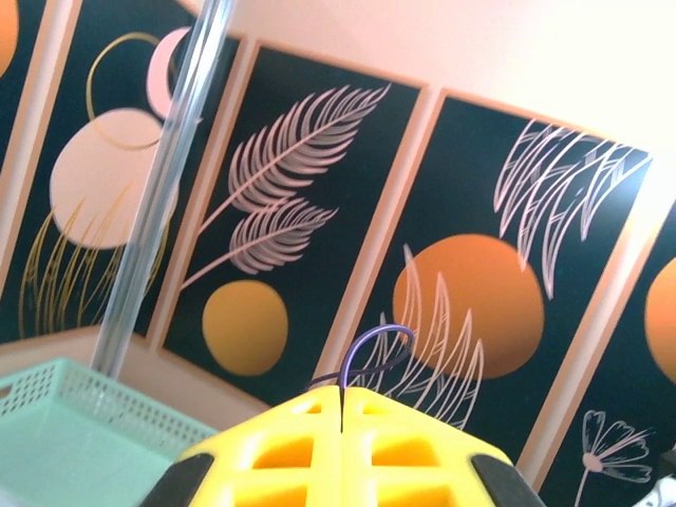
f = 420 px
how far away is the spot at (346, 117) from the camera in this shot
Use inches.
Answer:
27.8 in.
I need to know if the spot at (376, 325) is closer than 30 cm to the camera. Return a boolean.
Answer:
False
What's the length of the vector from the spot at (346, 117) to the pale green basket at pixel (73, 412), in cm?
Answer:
68.7 cm.
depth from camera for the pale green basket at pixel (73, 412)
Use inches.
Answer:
27.9 in.
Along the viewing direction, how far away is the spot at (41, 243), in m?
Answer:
0.636 m.
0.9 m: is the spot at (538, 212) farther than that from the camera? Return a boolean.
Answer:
False
